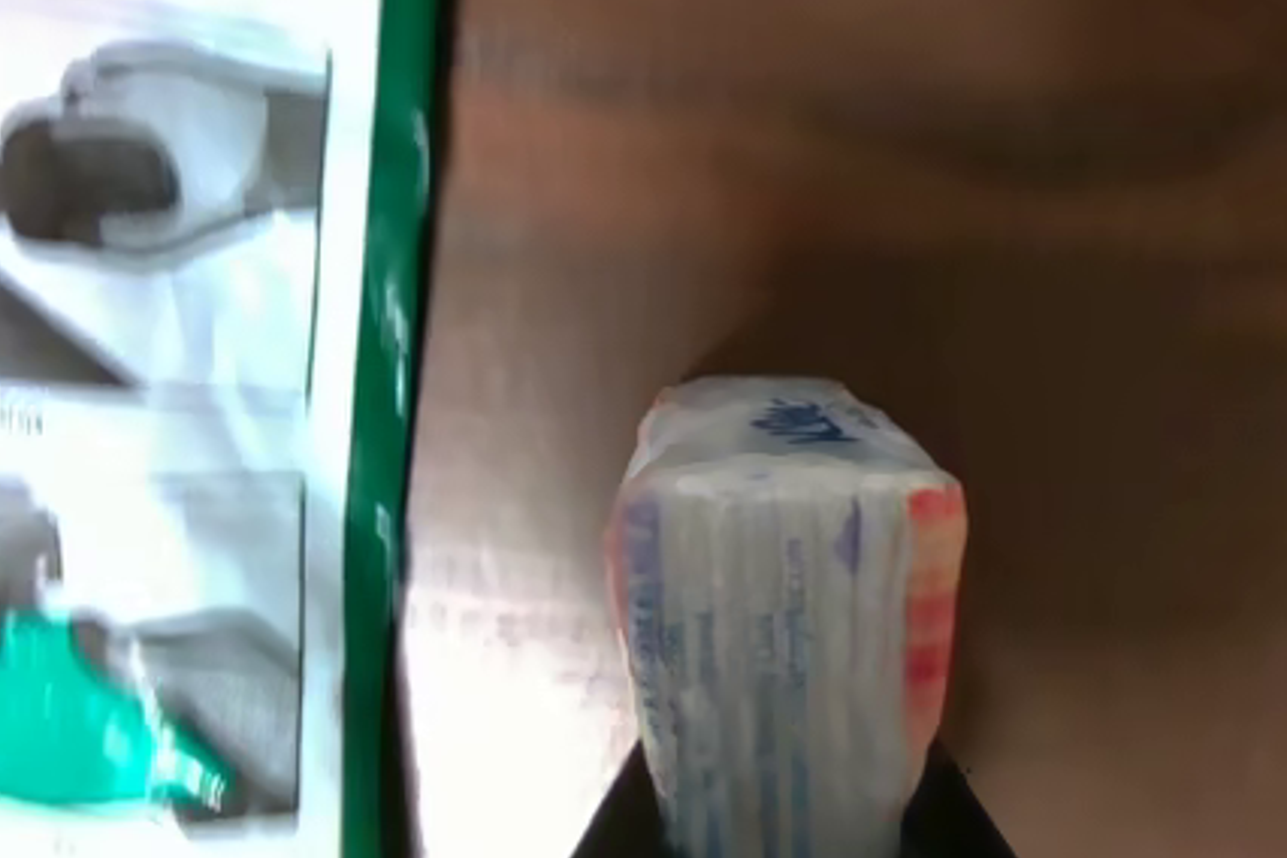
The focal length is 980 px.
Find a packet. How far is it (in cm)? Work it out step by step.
Pixel: (780, 629)
Edge pixels: (632, 684), (944, 684)
Apparent span = 944 - 632 = 312 px
Real span ~ 2.4 cm
Depth = focal length * real span / apparent span = 980 * 2.4 / 312 = 7.5 cm
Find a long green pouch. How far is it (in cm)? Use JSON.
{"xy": [80, 358], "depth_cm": 9.7}
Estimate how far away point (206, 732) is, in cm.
10.4
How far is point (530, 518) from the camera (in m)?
0.12
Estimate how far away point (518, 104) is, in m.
0.11
